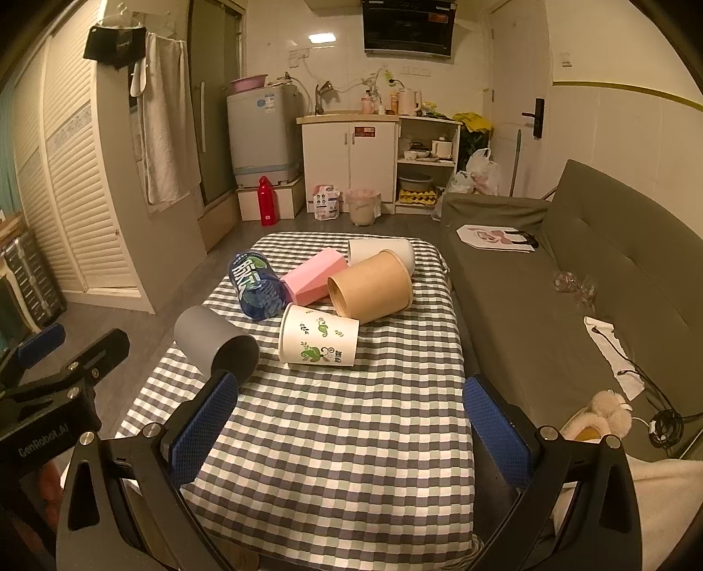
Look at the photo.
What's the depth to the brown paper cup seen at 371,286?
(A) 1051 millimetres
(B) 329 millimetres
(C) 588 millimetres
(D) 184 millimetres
B
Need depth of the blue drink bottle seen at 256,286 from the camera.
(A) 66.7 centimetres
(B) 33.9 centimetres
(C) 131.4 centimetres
B
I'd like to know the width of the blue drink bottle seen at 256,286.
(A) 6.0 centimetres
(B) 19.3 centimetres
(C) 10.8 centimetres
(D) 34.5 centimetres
A
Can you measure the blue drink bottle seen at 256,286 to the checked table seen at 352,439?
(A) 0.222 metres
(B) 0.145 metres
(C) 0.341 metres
A
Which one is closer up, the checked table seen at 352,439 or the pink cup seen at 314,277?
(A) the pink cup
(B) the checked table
B
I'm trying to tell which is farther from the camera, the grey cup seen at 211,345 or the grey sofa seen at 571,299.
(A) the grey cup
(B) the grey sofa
B
